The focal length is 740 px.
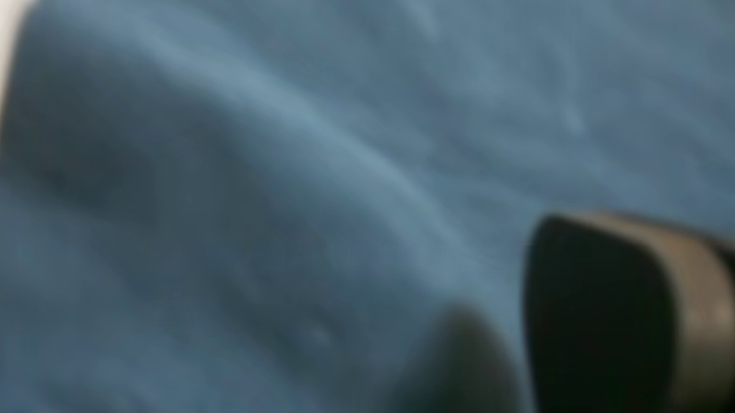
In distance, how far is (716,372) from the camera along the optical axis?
0.235 ft

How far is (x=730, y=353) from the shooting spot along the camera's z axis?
0.236 ft

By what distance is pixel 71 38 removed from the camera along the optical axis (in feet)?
0.465

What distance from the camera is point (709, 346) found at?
71 mm

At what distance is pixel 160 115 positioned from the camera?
0.121 meters

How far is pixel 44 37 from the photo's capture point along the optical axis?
143 mm

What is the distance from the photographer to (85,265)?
11.1cm

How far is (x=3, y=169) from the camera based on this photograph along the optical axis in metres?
0.123
